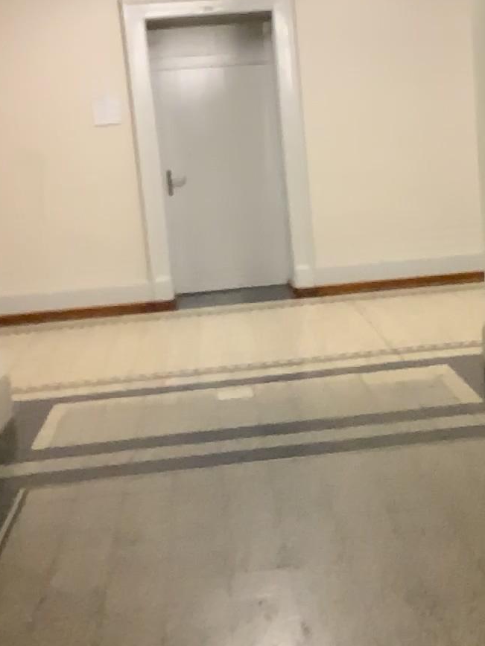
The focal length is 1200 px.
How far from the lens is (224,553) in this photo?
409 cm

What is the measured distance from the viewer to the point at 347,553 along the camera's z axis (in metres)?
3.98

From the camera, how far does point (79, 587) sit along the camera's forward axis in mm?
3922

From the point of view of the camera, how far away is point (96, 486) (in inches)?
194
